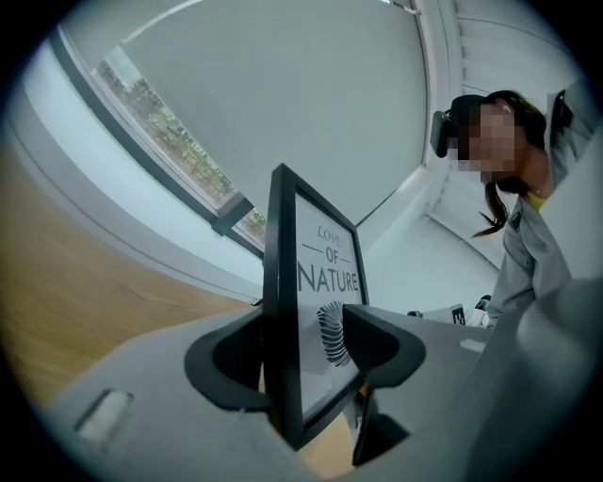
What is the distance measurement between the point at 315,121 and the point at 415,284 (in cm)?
284.4

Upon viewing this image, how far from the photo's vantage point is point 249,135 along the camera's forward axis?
49.4cm

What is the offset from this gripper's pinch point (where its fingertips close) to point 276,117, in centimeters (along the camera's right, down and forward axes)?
(-12.5, -58.1, 39.0)

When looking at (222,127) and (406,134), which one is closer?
(222,127)

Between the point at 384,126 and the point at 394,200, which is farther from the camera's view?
the point at 394,200

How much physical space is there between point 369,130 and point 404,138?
23.49 inches

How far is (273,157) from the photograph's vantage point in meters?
0.613

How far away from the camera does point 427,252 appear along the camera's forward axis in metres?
2.211

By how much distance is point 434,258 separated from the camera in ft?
6.969

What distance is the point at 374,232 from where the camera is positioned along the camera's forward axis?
1423 millimetres

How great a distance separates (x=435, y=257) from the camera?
2124 mm

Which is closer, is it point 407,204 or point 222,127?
point 222,127

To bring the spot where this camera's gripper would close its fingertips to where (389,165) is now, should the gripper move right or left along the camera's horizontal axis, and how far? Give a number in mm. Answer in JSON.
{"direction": "right", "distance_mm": 809}

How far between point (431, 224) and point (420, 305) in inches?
64.14

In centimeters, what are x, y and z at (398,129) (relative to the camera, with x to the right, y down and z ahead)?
(80.8, -93.7, 90.3)

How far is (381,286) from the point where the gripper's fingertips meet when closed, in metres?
2.735

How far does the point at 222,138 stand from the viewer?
0.449 metres

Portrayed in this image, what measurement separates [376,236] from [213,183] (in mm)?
1462

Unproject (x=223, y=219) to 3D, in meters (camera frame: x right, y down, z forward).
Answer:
(-0.398, -0.094, 0.652)

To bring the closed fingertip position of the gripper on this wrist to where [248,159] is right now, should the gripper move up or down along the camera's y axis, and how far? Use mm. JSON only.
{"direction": "up", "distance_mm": 403}

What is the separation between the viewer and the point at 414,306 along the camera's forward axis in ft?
6.540

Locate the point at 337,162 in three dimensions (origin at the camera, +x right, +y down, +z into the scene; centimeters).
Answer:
(21.9, -49.0, 83.5)

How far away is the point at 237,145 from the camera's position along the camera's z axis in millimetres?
497

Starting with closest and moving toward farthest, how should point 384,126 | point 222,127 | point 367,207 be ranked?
point 222,127
point 384,126
point 367,207

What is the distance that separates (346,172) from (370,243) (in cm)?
79.2

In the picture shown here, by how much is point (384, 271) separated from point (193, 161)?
9.545ft

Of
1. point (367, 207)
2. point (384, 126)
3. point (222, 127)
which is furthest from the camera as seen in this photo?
point (367, 207)
